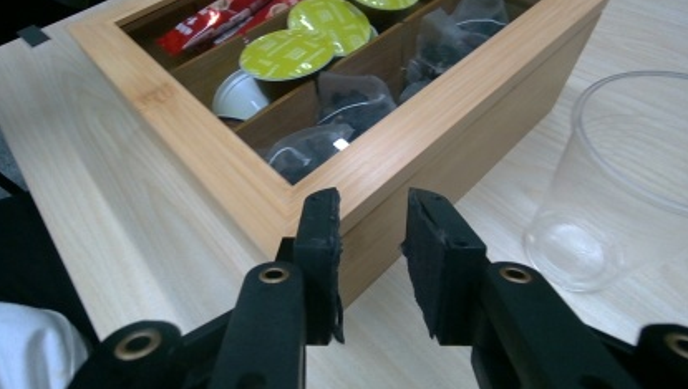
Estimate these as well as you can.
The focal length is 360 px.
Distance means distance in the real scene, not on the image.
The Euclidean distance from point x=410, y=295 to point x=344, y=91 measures 11.6cm.
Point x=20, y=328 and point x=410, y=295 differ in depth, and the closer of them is point x=410, y=295.
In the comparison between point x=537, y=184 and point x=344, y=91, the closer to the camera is point x=344, y=91.
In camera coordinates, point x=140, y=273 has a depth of 21.7cm.
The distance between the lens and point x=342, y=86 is 19.4cm.
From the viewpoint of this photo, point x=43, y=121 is 30.8cm away.
